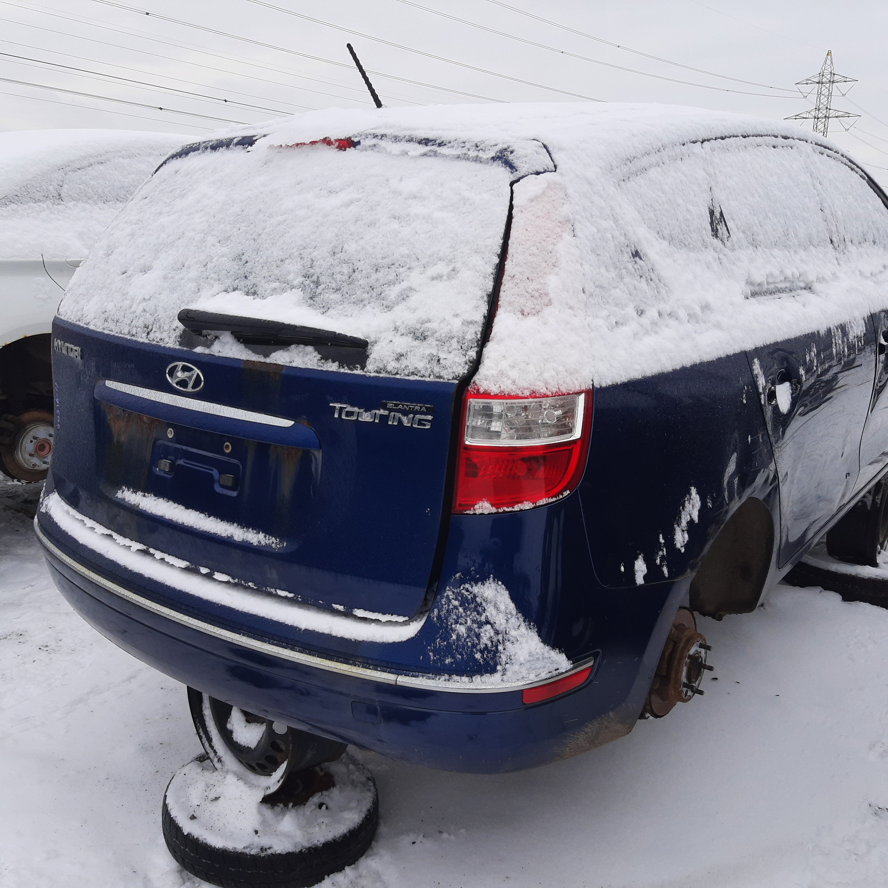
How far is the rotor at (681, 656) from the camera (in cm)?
207.7
